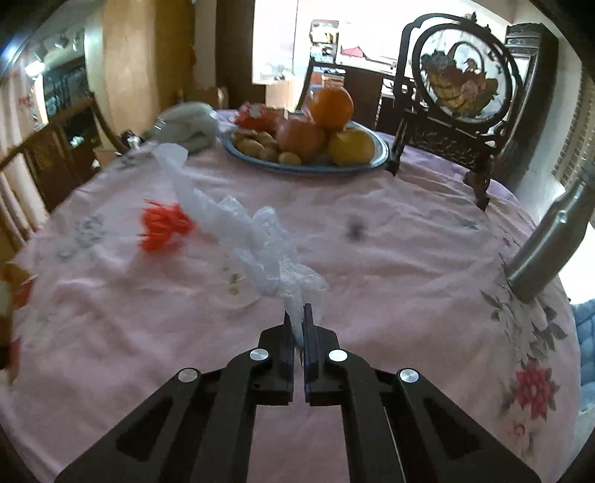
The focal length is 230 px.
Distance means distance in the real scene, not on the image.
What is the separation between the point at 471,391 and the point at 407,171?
14.51 inches

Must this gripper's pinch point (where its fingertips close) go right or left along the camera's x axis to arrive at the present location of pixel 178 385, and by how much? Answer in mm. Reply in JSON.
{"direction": "left", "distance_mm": 40}

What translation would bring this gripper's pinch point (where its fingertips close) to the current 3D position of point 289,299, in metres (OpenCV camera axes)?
(-0.005, -0.013, -0.017)

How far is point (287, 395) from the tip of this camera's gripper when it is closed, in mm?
64

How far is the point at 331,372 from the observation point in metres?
0.074

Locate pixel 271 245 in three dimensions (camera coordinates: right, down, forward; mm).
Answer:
(-14, -4, 121)

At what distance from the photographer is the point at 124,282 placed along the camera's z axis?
7.09 inches

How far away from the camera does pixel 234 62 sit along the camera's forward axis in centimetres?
154.5

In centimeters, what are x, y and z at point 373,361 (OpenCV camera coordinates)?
(5.7, 8.2, 15.3)

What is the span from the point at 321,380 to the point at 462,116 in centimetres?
46.4

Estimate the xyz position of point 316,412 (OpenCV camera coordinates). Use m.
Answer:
(0.012, 0.108, 0.128)

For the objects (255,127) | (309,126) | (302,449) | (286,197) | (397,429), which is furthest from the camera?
(255,127)

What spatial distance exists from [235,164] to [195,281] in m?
0.223

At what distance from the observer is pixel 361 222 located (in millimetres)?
260

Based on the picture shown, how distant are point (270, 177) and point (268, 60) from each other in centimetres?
240.5

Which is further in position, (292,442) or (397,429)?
(292,442)

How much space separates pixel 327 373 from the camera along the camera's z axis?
74 millimetres

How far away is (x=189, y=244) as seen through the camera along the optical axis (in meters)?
0.220

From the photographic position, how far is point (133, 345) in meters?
0.142

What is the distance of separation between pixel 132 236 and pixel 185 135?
0.222m

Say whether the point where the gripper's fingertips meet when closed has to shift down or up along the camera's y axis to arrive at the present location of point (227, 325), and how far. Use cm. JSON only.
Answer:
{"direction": "down", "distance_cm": 2.0}

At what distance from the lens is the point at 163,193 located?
279mm

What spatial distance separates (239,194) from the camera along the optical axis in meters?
0.283

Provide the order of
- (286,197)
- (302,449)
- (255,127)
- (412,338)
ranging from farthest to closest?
1. (255,127)
2. (286,197)
3. (412,338)
4. (302,449)

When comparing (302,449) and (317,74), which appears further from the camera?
(317,74)

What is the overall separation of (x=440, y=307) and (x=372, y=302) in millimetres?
73

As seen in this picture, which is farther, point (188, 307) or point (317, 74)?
point (317, 74)
